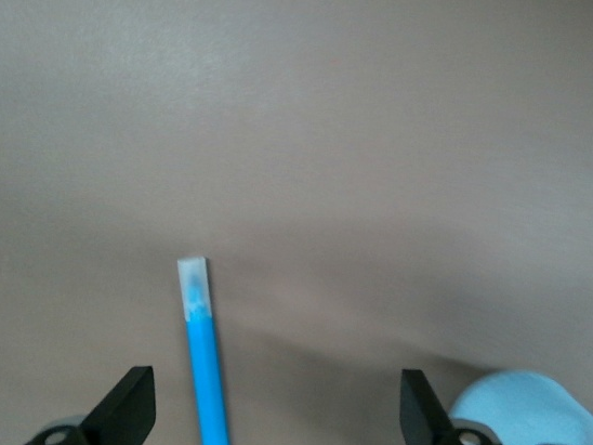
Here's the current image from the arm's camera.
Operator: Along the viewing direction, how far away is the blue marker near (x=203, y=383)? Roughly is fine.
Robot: Its depth is about 0.25 m.
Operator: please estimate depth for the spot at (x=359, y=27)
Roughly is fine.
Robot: About 0.23 m from the camera.
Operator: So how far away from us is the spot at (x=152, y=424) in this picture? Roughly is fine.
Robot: 0.15 m from the camera.
